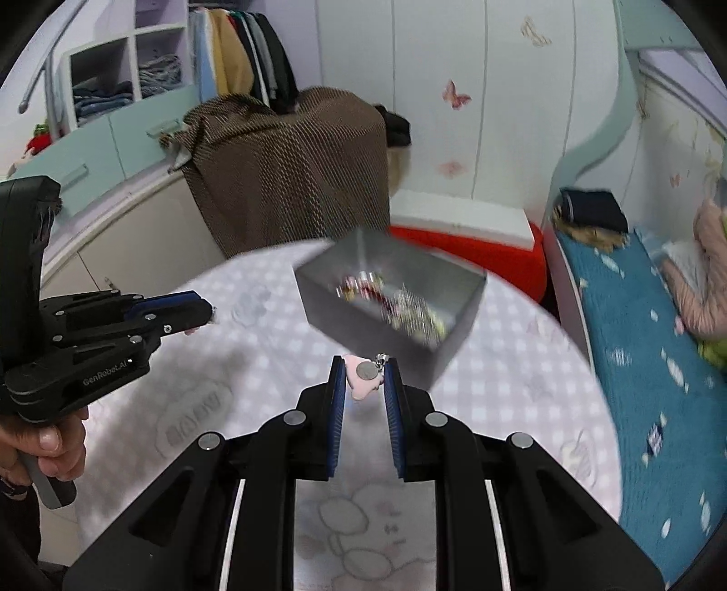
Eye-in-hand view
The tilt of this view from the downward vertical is 47 deg.
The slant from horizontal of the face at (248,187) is 89 deg.
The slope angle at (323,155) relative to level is 83 deg.
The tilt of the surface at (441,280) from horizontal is 90 deg.
